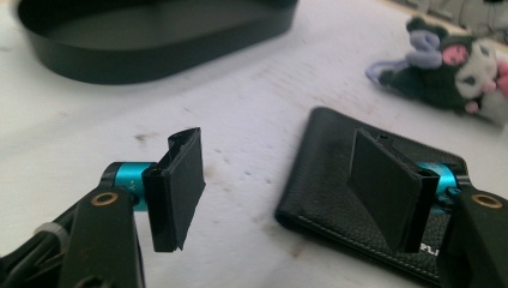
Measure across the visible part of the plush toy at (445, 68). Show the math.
Actual size ≈ 6.7 cm
Opposite edges: (433, 105), (457, 35)
Size in the image = √((457 - 433)² + (105 - 35)²) = 74 px
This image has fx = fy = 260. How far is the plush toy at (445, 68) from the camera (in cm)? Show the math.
Distance from the camera = focal length × actual size / size in the image = 260 × 6.7 / 74 = 23.5 cm
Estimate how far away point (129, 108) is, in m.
0.189
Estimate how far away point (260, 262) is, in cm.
12.9
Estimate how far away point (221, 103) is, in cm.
20.9
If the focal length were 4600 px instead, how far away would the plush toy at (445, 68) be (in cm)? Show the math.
Distance from the camera = focal length × actual size / size in the image = 4600 × 6.7 / 74 = 416.5 cm
